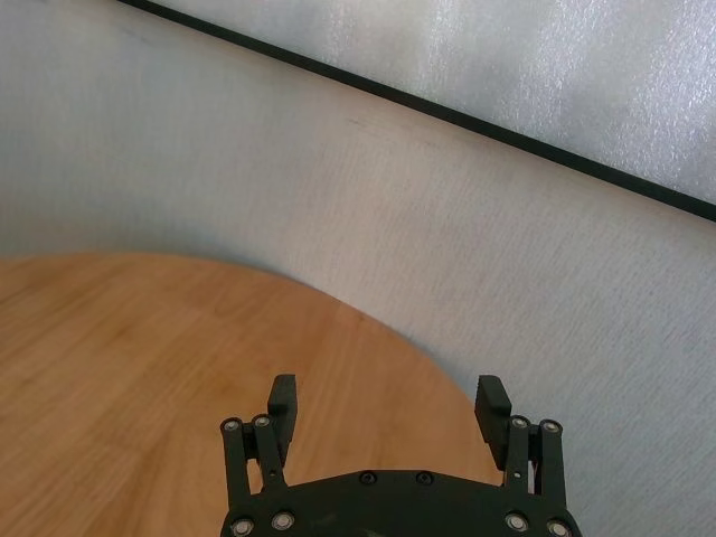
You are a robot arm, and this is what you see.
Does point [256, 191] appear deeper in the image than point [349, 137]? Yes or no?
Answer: yes
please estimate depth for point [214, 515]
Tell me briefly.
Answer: Close to 27.8cm.
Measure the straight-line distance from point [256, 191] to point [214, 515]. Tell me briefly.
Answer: Approximately 36.4cm.
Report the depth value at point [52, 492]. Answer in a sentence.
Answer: The camera is 26.3cm from point [52, 492].
